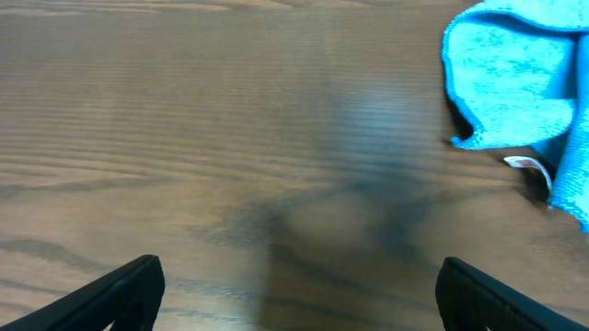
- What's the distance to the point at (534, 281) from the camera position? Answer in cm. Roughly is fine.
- around 17 cm
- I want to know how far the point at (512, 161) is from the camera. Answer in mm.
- around 202 mm
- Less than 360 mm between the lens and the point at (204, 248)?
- yes
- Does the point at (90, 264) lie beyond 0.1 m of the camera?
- yes
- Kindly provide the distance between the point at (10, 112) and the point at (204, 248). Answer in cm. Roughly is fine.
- around 22 cm
